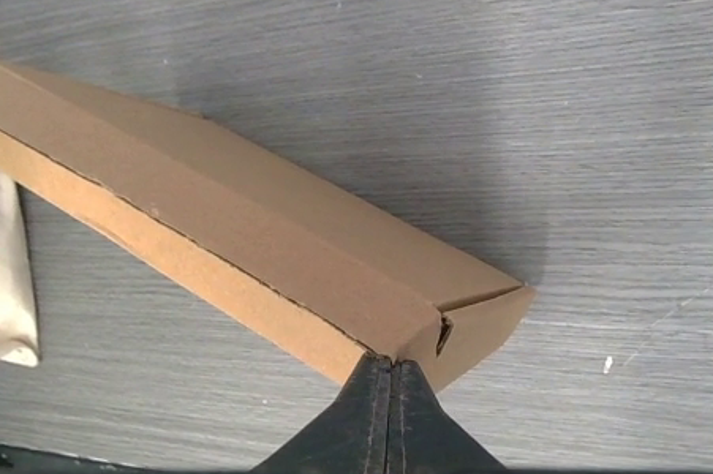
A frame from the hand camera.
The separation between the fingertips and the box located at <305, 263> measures 47 mm.
